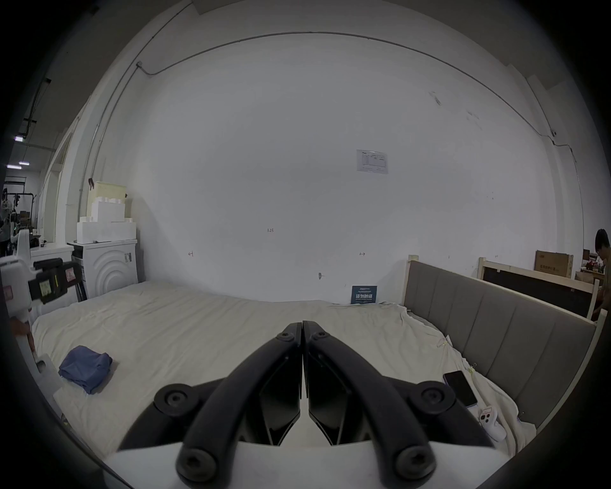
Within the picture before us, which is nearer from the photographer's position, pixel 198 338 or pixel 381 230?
pixel 198 338

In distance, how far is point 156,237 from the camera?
121.7 cm

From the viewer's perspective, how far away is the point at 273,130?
111.6cm

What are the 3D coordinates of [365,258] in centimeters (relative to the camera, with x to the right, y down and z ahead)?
(39.6, 8.6, 115.2)

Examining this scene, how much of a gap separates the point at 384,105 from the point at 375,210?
88.5 centimetres

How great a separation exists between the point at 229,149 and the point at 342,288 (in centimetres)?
127.8

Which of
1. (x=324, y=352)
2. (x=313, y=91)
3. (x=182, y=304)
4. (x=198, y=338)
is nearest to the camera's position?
(x=324, y=352)

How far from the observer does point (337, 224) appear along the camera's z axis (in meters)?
1.147

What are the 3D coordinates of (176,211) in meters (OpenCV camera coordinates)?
(-1.034, -0.270, 1.190)

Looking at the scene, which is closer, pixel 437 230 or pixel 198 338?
pixel 198 338

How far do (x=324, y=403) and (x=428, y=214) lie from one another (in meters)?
1.396

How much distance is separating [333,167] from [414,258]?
802 millimetres

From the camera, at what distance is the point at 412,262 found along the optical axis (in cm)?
101.5

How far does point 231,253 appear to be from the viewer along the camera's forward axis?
3.899ft

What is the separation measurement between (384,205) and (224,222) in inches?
43.35

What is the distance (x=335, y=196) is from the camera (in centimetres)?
113.5

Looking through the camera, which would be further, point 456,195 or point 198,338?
point 456,195

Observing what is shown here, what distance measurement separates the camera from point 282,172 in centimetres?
113.8

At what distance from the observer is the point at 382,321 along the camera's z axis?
831mm

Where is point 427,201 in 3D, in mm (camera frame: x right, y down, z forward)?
(885, -321, 1104)

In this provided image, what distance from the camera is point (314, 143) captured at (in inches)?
43.85

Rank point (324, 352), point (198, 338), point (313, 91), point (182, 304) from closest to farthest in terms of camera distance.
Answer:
1. point (324, 352)
2. point (198, 338)
3. point (182, 304)
4. point (313, 91)

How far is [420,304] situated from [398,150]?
1.043 metres
